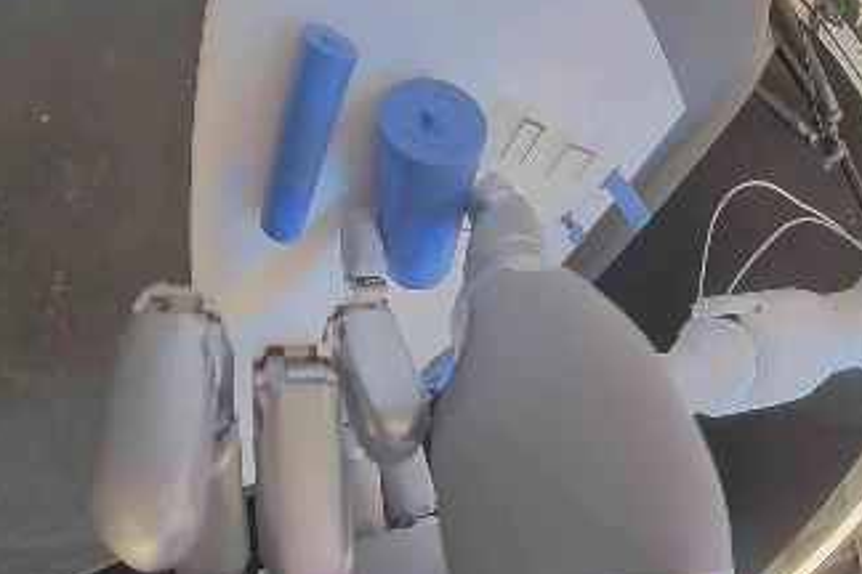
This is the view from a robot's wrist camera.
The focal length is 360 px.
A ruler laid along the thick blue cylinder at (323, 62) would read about 50 millimeters.
